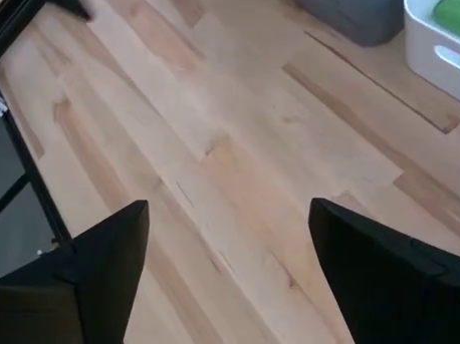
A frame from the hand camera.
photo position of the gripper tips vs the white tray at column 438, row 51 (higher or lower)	Lower
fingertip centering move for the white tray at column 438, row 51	Right 0.159 meters; up 0.048 meters
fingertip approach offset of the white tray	0.155 meters
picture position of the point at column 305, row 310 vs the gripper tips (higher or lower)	Lower
